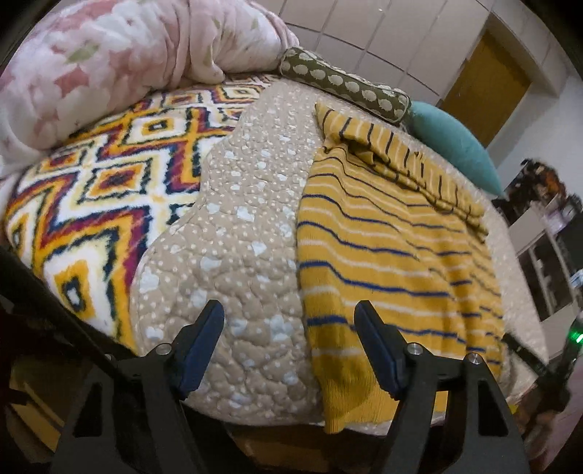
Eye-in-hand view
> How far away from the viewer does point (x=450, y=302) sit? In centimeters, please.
17.9 cm.
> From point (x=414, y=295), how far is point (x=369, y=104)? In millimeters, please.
586 mm.
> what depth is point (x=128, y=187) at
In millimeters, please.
178 mm.
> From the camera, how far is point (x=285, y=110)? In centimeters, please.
37.5 cm.
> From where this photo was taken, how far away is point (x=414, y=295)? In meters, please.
0.187 m.
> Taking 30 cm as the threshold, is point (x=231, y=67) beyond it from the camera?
Yes.
